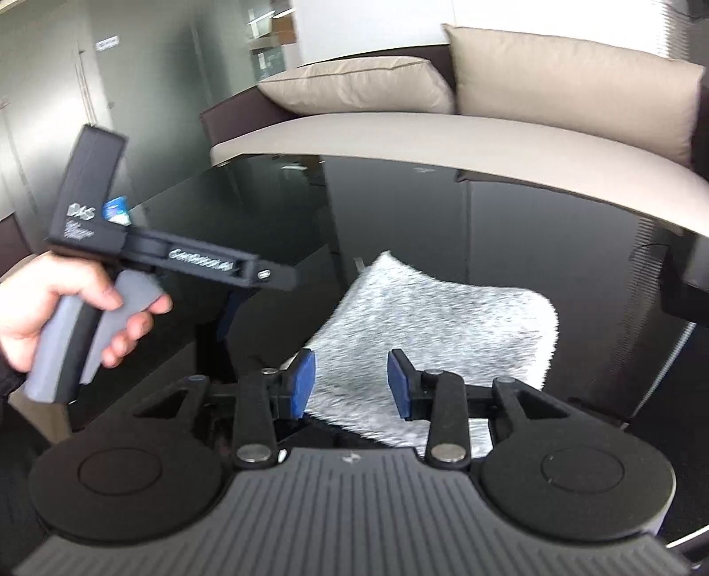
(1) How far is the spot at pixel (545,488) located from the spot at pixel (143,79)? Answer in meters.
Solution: Roughly 3.280 meters.
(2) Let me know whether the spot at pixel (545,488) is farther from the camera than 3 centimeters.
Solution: Yes.
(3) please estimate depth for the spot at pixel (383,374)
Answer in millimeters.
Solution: Maybe 199 millimeters.
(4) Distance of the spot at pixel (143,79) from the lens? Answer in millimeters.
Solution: Looks like 2052 millimeters.
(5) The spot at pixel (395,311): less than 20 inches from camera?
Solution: Yes.
